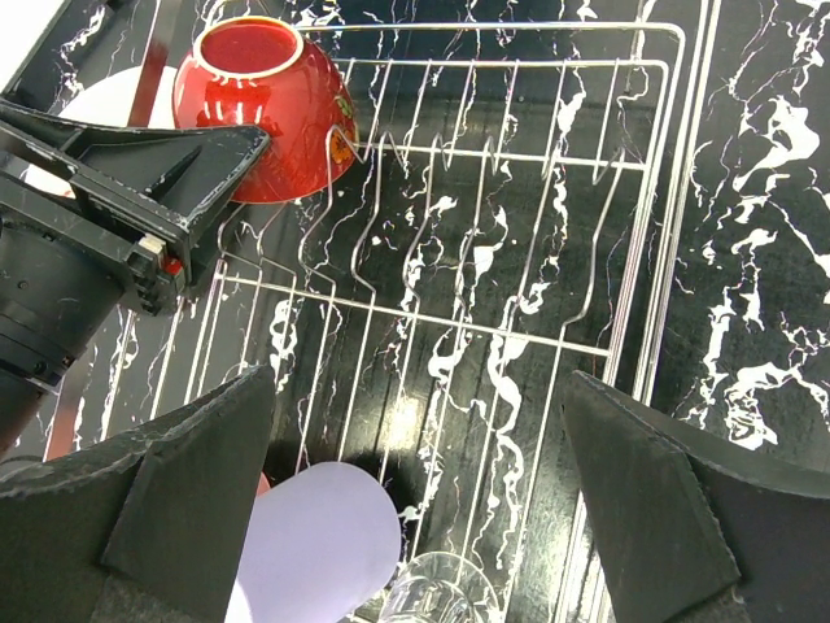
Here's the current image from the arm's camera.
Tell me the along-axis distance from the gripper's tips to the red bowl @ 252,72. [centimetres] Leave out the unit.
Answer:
20.0
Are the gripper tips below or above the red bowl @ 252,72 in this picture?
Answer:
Below
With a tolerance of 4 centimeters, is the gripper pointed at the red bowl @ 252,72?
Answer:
Nope
